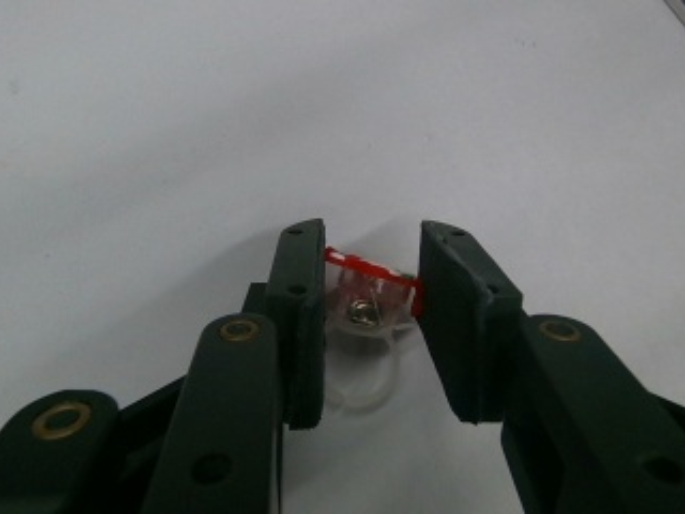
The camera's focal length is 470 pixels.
**Question:** How far from point [403, 431] is point [660, 71]? Use centimetres. Roughly is fine. Answer in JSON.
**Answer:** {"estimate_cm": 14}

**Question:** Work out how far the white table cover at [155, 138] is from the camera's viewpoint. Use centimetres. Roughly is fine. Answer in JSON.
**Answer:** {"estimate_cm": 12}

